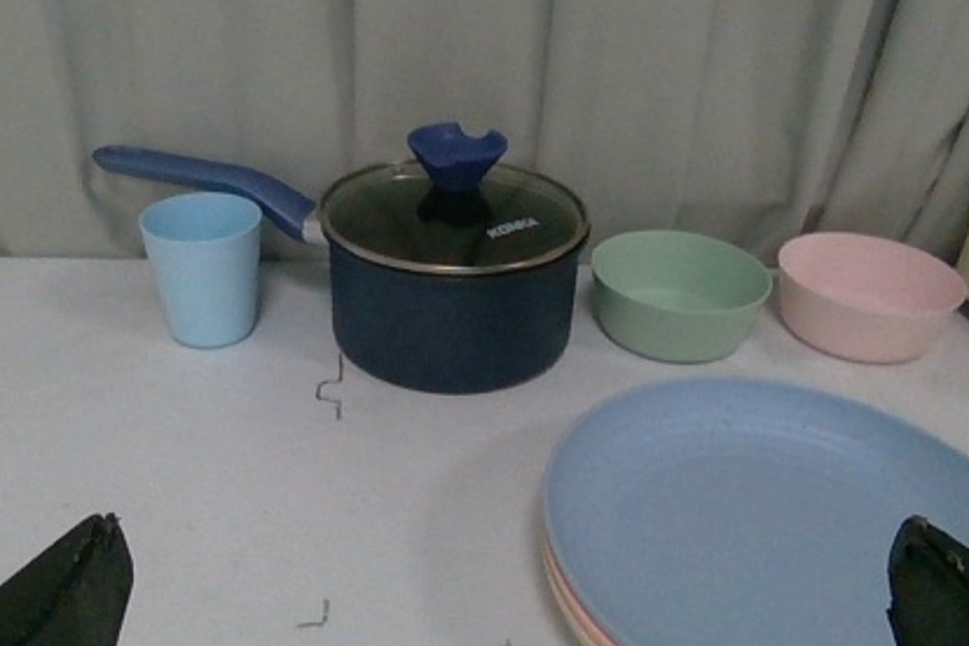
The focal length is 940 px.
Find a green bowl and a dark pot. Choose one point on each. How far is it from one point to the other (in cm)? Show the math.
Green bowl: at (672, 312), depth ≈ 58.2 cm
Dark pot: at (459, 303), depth ≈ 53.1 cm
Offset in the image plane ≈ 13.6 cm
Depth offset = 58.2 - 53.1 = 5.1 cm
Distance = sqrt(offset in the image plane^2 + depth offset^2) = sqrt(13.6^2 + 5.1^2) = 14.5 cm
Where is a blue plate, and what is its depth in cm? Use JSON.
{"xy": [724, 513], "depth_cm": 46.7}
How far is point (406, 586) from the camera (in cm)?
43.7
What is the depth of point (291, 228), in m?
0.620
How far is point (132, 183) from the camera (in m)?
0.666
